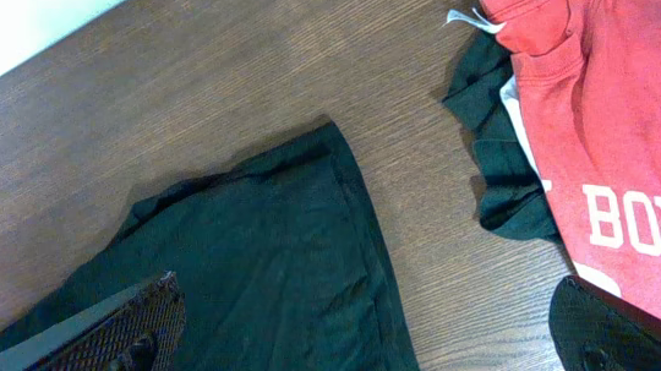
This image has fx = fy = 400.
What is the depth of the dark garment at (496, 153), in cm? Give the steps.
Physical size: about 14.7 cm
Opposite edges: (469, 49), (519, 238)
Size in the image = sqrt((519 - 469)^2 + (238 - 49)^2) = 196 px
Distance = focal length * physical size / size in the image = 400 * 14.7 / 196 = 30.0 cm
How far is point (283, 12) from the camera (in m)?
0.347
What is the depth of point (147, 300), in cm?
8.0
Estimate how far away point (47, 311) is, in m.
0.364
